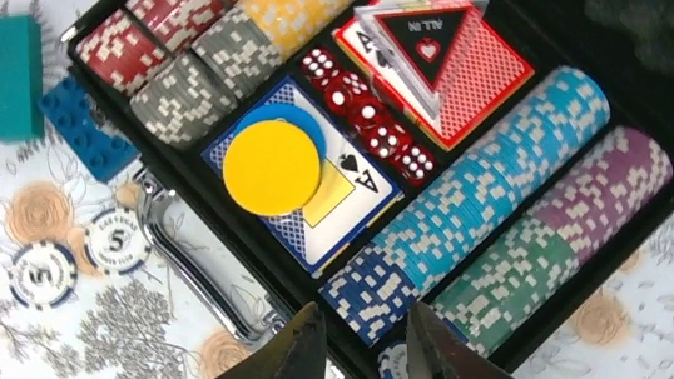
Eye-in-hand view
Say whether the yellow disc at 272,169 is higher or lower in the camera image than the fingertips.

Higher

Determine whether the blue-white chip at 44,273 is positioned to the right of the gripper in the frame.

No

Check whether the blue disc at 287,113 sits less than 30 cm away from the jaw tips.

Yes

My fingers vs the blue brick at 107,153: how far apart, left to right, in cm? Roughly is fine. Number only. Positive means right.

-15

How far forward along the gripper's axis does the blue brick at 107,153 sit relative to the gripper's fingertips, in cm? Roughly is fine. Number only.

16

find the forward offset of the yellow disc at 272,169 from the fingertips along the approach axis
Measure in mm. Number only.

127

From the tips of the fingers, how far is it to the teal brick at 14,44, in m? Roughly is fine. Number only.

0.30

